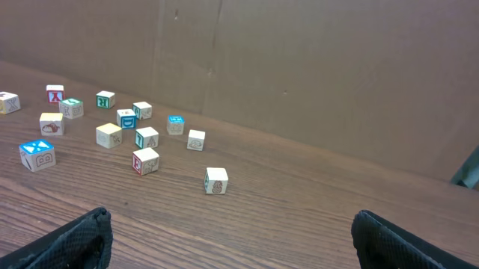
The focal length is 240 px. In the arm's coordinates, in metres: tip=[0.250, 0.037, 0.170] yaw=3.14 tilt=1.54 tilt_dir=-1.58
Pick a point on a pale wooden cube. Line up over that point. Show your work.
Pale wooden cube: pixel (37, 150)
Spot straight below the gripper: below the picture
Error right in the picture ≈ -0.248 m
Error up in the picture ≈ 0.217 m
Picture right, in the arm's axes = (cos(yaw), sin(yaw)) = (cos(3.14), sin(3.14)) = (-1.000, 0.002)
Picture up, in the arm's axes = (-sin(yaw), cos(yaw)) = (-0.002, -1.000)
Move = error right * picture right + error up * picture up = -0.248 * (-1.000, 0.002) + 0.217 * (-0.002, -1.000) = (0.248, -0.217) m
New position = tip + move = (0.250, 0.037) + (0.248, -0.217) = (0.498, -0.180) m
Length of the move = sqrt(0.248^2 + (-0.217)^2) = 0.330 m
Lined up already (within 0.02 m)? 0.330 >= 0.02, so no
